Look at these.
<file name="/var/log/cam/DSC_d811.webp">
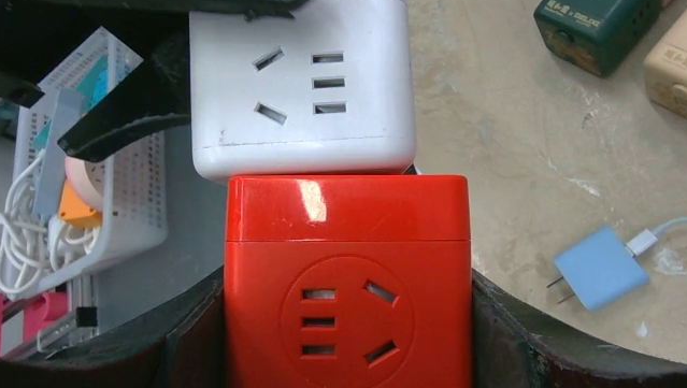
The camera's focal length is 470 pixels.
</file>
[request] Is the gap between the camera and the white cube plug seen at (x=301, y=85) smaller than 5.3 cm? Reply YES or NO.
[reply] NO
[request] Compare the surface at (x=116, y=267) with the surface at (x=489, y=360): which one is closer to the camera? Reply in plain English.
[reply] Between the surface at (x=489, y=360) and the surface at (x=116, y=267), the nearer to the camera turns out to be the surface at (x=489, y=360).
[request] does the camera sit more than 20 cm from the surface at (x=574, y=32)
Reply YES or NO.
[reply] YES
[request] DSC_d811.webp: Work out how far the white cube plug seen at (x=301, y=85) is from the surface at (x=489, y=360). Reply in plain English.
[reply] Measured in 3D, the distance from the white cube plug seen at (x=301, y=85) to the surface at (x=489, y=360) is 7.5 cm.
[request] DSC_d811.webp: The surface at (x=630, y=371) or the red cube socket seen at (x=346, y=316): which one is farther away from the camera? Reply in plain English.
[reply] Depth comparison of the surface at (x=630, y=371) and the red cube socket seen at (x=346, y=316): the farther is the red cube socket seen at (x=346, y=316).
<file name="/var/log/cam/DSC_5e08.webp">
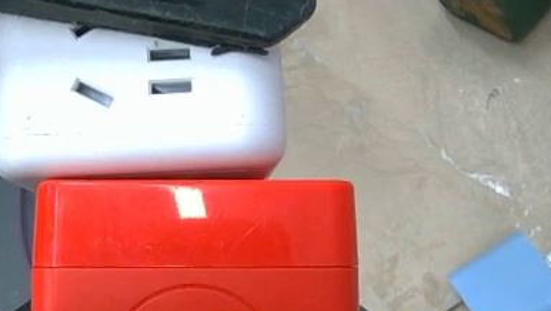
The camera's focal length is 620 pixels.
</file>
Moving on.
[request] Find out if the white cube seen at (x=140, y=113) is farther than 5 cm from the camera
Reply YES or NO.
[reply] YES
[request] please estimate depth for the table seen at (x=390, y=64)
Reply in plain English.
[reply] The table seen at (x=390, y=64) has a depth from the camera of 40.0 cm.
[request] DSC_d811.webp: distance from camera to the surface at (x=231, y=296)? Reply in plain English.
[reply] The camera sees the surface at (x=231, y=296) at a depth of 10.7 cm.
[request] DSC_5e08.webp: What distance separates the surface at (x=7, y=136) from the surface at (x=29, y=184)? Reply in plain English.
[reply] The surface at (x=7, y=136) and the surface at (x=29, y=184) sit about 1.0 cm from each other.
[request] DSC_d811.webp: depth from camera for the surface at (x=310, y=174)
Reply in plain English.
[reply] Judging by eye, the surface at (x=310, y=174) is 11.1 cm from the camera.
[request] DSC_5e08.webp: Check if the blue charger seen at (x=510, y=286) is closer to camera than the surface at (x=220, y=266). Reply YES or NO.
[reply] NO
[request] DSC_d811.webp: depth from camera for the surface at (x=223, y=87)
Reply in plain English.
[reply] The surface at (x=223, y=87) has a depth from the camera of 11.4 cm.
